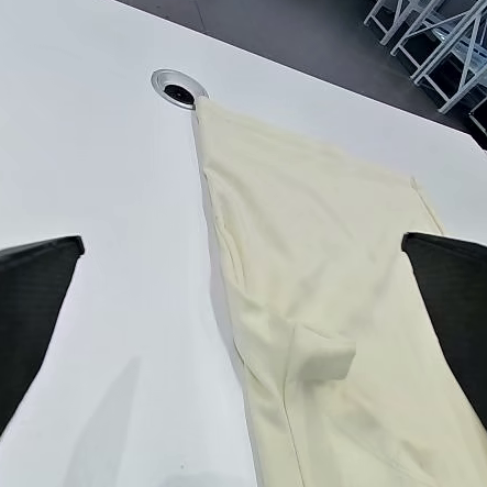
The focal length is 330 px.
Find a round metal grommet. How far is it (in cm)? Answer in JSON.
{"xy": [181, 90], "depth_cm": 35.1}
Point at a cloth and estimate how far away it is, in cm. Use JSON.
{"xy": [357, 404], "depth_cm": 22.2}
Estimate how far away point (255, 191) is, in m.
0.309
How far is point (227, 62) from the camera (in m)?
0.433
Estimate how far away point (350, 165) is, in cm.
42.9
